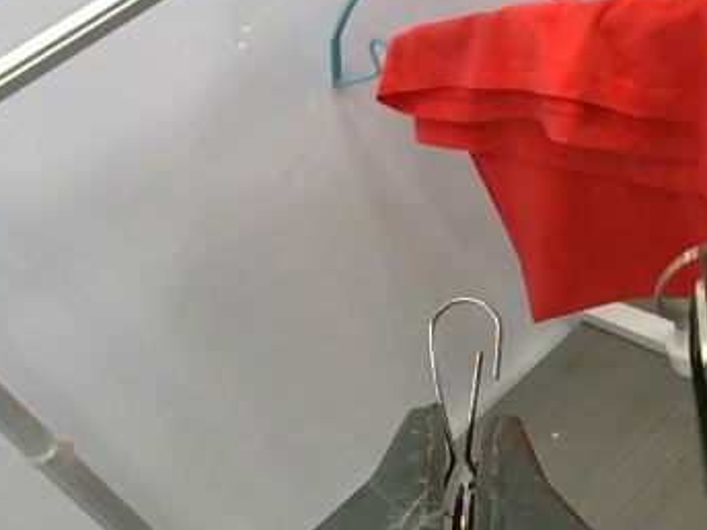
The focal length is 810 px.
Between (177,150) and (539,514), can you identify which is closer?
(539,514)

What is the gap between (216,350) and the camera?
0.775 metres

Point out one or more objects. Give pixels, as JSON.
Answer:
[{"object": "keyring", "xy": [465, 337]}]

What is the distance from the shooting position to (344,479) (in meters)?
0.863

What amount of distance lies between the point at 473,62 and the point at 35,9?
33.7cm

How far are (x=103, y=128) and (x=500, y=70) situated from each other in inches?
12.86

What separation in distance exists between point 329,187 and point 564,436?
0.338 meters

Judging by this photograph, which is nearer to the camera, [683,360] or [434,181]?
[683,360]

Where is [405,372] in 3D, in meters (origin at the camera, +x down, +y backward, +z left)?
(0.116, -0.864, -0.057)

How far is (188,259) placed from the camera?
2.461ft

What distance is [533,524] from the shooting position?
0.288 ft

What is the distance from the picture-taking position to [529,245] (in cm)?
73.0

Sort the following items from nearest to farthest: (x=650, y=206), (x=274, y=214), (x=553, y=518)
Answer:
(x=553, y=518) → (x=650, y=206) → (x=274, y=214)

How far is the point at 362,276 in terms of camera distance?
0.822m

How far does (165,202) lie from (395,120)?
0.232 metres

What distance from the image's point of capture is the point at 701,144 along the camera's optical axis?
0.552 metres

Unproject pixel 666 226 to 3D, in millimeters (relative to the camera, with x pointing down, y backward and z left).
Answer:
(-32, -642, -258)

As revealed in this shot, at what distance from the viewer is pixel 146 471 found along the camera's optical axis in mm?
768
